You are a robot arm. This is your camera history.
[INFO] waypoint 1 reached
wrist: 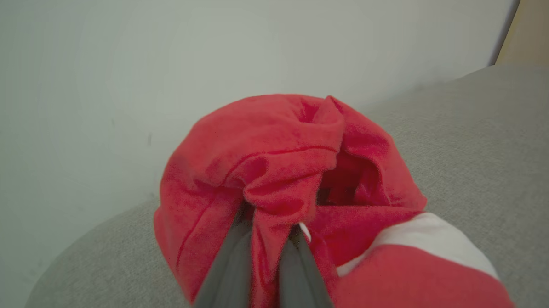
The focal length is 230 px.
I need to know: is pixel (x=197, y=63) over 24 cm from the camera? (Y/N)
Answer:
Y
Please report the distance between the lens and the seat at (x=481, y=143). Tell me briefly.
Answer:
Looks like 18.6 cm.
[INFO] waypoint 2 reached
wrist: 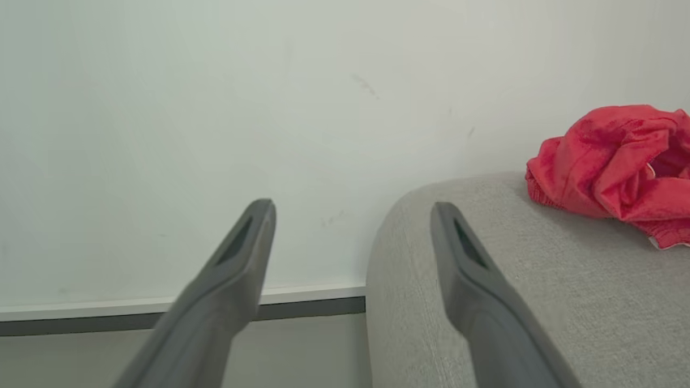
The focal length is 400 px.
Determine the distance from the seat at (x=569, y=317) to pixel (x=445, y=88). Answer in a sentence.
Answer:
That's roughly 38.5 cm.
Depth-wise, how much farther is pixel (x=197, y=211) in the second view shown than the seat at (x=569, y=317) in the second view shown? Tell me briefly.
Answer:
Roughly 38.2 cm.
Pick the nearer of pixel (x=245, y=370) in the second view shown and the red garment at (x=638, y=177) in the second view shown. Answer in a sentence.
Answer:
The red garment at (x=638, y=177) in the second view shown is the nearer one.
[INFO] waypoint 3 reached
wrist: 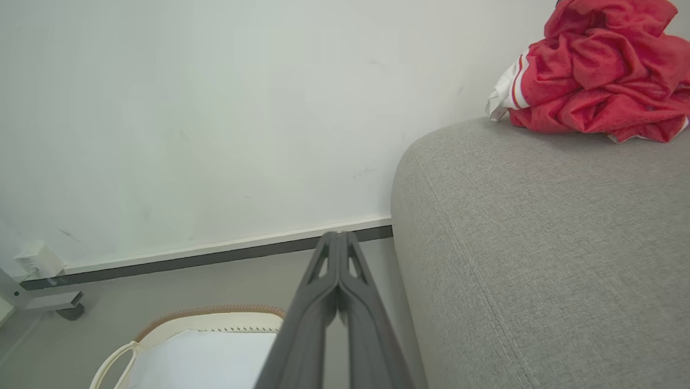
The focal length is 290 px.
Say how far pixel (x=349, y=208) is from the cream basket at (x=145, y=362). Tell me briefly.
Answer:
~51.8 cm
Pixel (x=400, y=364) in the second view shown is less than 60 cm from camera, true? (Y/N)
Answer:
Y
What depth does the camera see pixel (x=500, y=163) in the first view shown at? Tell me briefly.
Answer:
Approximately 16.1 cm.
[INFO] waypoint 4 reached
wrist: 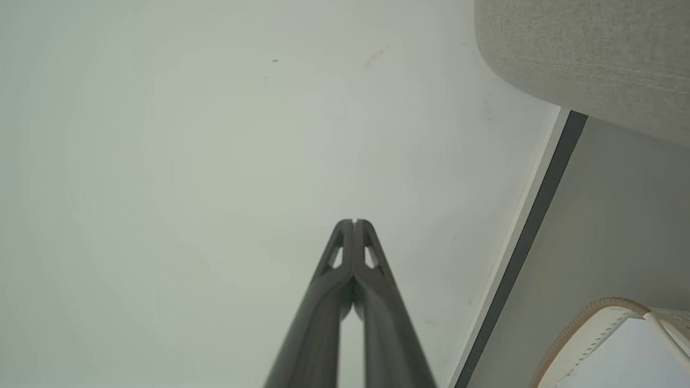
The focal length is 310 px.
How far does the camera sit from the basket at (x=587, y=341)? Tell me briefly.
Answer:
37.4 cm from the camera.
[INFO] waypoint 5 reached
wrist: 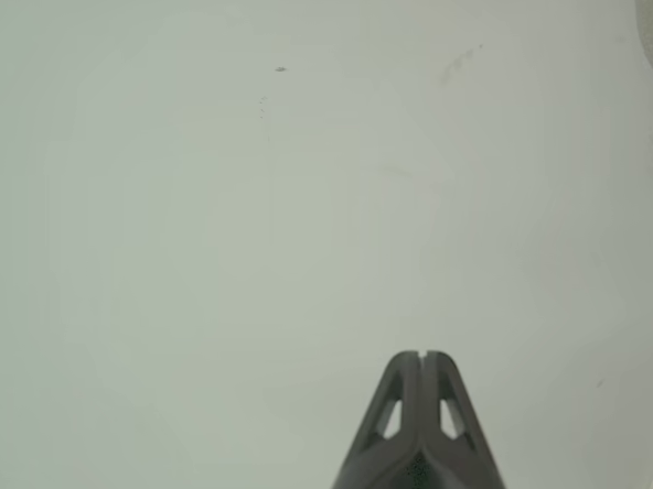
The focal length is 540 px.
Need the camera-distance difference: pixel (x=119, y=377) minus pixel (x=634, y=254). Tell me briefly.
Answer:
13.0 cm, approximately.
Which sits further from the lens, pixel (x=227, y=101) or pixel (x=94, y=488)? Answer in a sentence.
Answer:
Pixel (x=94, y=488) is the farther one.
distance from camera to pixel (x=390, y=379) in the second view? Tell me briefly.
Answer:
Approximately 32.8 cm.
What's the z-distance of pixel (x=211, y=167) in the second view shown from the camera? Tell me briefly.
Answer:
61.1 cm, roughly.
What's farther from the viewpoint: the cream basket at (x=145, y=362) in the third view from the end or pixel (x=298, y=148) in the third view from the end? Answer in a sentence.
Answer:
Pixel (x=298, y=148) in the third view from the end is further away.
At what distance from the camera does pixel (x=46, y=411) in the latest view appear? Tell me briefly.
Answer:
Depth: 70.8 cm.
